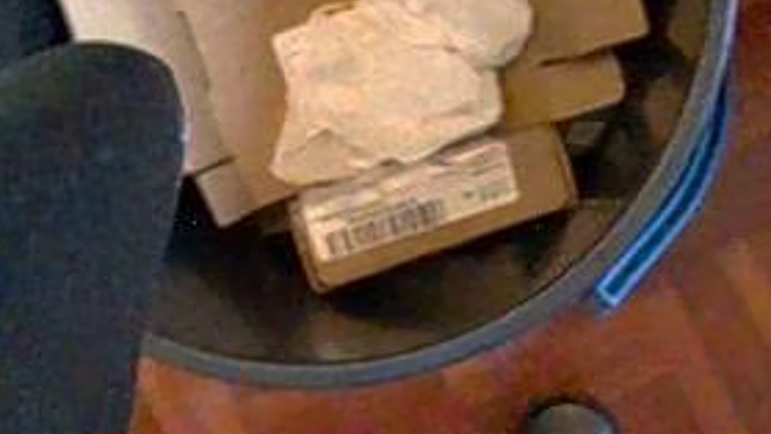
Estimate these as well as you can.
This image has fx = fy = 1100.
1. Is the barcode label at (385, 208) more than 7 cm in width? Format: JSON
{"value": false}
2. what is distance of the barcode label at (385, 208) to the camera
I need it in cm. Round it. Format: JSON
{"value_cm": 49}
